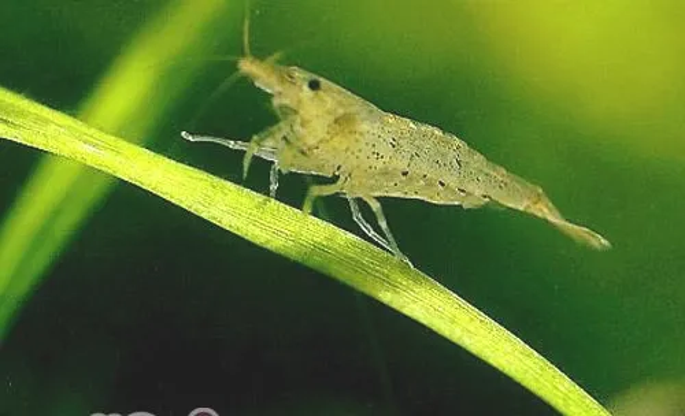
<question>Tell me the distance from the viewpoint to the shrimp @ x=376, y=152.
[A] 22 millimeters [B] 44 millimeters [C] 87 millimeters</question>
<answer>[C]</answer>
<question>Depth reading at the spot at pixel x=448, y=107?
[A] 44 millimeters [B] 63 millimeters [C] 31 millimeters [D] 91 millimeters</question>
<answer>[D]</answer>
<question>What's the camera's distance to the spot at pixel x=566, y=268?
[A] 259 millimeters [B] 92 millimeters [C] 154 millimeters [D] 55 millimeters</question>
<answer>[B]</answer>
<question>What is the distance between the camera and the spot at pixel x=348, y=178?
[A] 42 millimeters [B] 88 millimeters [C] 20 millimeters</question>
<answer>[B]</answer>
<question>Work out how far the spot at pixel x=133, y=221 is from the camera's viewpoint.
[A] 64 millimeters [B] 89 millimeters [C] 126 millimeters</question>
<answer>[B]</answer>
